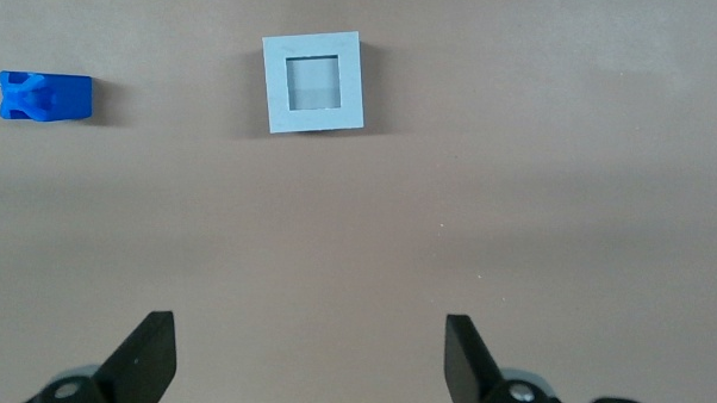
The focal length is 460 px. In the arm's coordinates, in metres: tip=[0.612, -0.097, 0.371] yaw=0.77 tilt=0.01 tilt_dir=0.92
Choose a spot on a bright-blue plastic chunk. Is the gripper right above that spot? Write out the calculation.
Bright-blue plastic chunk: pixel (33, 95)
Spot straight below the gripper: (337, 161)
Gap right in the picture ≈ -0.286 m
Gap up in the picture ≈ 0.080 m
Picture right, in the arm's axes = (cos(yaw), sin(yaw)) = (cos(0.77), sin(0.77)) = (0.718, 0.696)
Picture up, in the arm's axes = (-sin(yaw), cos(yaw)) = (-0.696, 0.718)
Move = gap right × picture right + gap up × picture up = -0.286 × (0.718, 0.696) + 0.080 × (-0.696, 0.718) = (-0.261, -0.142) m
Goal = tip + move = (0.612, -0.097) + (-0.261, -0.142) = (0.351, -0.239) m
Length of the move = √((-0.261)² + (-0.142)²) = 0.297 m
Lined up (within 0.02 m)? 0.297 ≥ 0.02, so no
